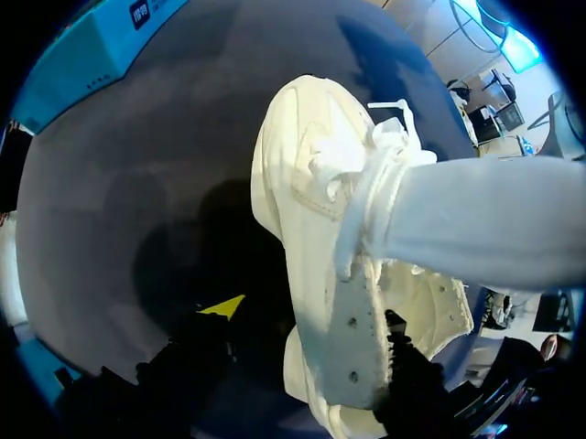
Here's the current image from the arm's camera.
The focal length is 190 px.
Operator: Is pixel (217, 86) located more distant from the camera compared to pixel (155, 324)?
(a) No (b) Yes
Robot: (b)
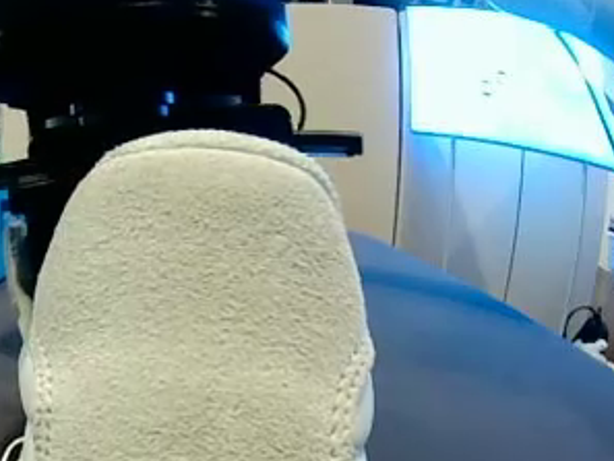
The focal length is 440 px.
Operator: Is pixel (296, 137) located more distant from the camera compared to pixel (515, 253)?
(a) Yes (b) No
Robot: (b)
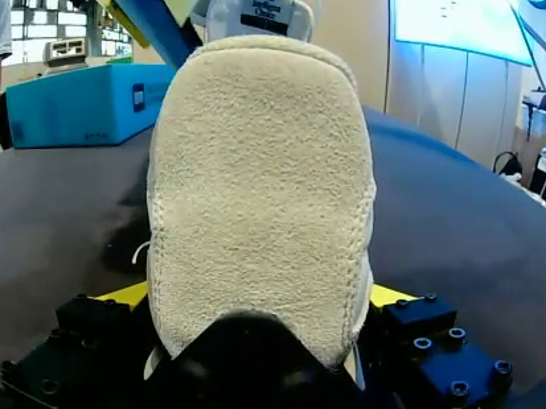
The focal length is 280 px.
Operator: Is pixel (274, 273) located more distant from the camera compared to pixel (411, 136)?
(a) Yes (b) No
Robot: (b)
